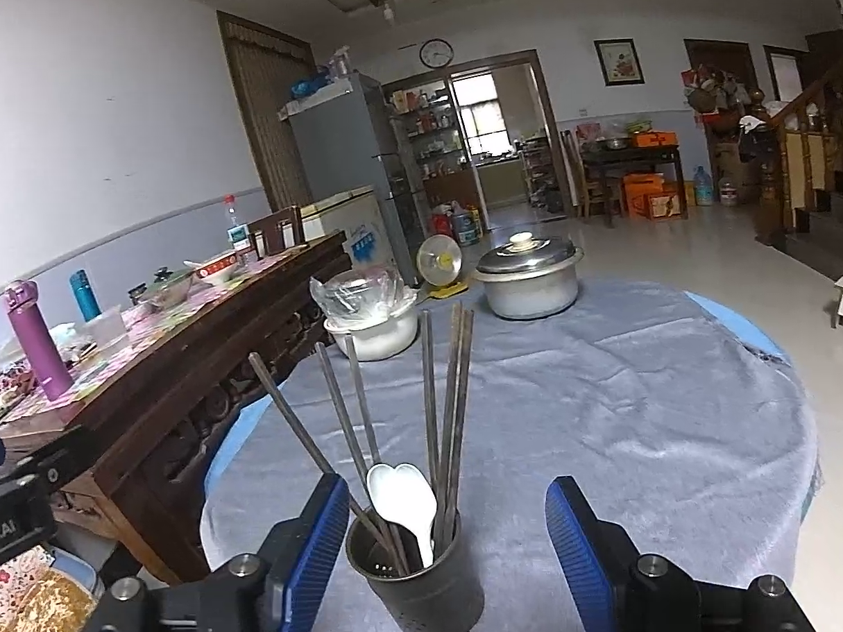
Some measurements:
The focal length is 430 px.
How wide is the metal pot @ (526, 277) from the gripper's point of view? 19.1 cm
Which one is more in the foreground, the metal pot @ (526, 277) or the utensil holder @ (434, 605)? The utensil holder
